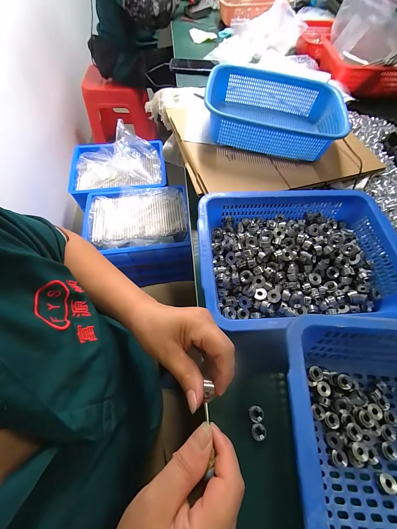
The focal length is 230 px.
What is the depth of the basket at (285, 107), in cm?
48.2
